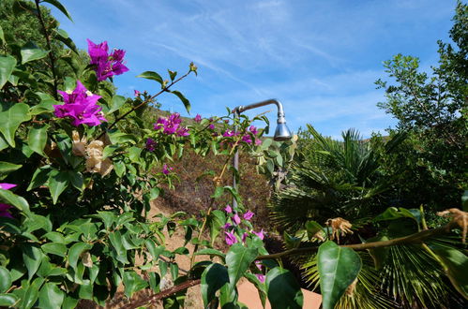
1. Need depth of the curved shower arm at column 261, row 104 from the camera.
Around 1605 millimeters.
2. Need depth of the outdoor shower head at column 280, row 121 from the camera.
Around 1406 millimeters.
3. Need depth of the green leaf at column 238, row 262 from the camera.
Around 341 millimeters.
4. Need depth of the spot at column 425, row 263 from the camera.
Around 1444 millimeters.
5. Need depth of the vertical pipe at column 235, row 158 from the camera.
Around 1566 millimeters.
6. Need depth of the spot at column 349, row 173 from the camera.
Around 1933 millimeters.
